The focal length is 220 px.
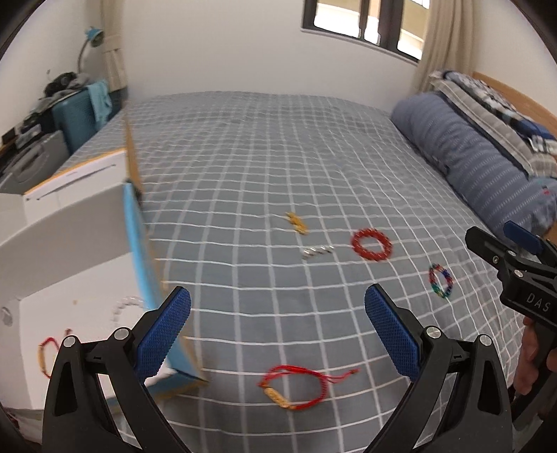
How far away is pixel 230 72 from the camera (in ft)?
2.94

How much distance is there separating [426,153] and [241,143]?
2.497ft

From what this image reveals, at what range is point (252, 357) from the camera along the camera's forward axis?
0.690ft

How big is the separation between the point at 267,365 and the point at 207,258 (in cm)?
17.0

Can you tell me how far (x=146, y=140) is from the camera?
62.9 cm

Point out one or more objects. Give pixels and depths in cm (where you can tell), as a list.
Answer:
- red cord bracelet (296,387)
- grey checked cover (278,156): 58.3 cm
- open white box (67,245)
- red beaded ring-shaped bracelet (370,245)

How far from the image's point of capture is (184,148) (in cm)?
58.7

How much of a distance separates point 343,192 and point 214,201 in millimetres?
282

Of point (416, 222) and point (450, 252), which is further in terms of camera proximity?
point (416, 222)

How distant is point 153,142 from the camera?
2.026 feet

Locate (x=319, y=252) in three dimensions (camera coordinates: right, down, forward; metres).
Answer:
(0.063, 0.039, 0.328)

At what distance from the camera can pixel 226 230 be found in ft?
1.13

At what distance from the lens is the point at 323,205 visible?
0.43m

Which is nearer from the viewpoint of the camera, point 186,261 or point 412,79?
point 186,261

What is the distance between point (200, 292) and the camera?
25.7cm

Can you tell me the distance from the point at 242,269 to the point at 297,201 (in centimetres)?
19.4

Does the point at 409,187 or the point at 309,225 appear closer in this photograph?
the point at 309,225

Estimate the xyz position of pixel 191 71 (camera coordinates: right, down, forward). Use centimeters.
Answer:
(-45.8, -82.0, 85.9)
